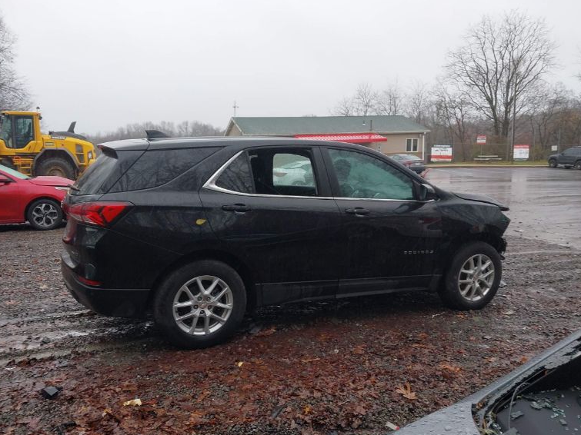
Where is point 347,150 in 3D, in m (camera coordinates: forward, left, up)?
(4.94, -0.55, 0.65)

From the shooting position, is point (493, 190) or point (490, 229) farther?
point (493, 190)

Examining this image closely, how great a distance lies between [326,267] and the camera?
182 inches

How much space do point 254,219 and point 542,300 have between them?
3642 mm

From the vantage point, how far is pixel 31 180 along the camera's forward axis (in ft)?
34.5

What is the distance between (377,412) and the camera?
3261 mm

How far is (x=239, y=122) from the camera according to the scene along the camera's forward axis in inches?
2058

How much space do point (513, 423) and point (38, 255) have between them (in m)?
7.66

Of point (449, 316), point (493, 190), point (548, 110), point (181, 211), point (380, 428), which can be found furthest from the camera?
point (548, 110)

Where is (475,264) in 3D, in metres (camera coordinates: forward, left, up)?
(5.33, -1.94, -0.50)

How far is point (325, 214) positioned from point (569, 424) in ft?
9.08

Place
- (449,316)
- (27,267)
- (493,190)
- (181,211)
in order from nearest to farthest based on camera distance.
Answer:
(181,211) → (449,316) → (27,267) → (493,190)

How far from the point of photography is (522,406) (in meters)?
2.31

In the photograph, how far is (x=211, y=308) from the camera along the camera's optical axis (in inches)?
165

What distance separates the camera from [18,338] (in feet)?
14.8

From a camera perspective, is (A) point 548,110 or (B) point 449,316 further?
(A) point 548,110

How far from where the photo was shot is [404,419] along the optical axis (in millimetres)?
3183

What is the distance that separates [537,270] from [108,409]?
20.4 feet

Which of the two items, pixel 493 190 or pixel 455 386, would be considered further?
pixel 493 190

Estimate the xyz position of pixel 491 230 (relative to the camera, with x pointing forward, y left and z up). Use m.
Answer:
(5.41, -2.12, -0.14)

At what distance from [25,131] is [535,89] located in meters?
56.8

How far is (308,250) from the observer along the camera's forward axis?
4545mm

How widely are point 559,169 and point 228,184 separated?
137 ft
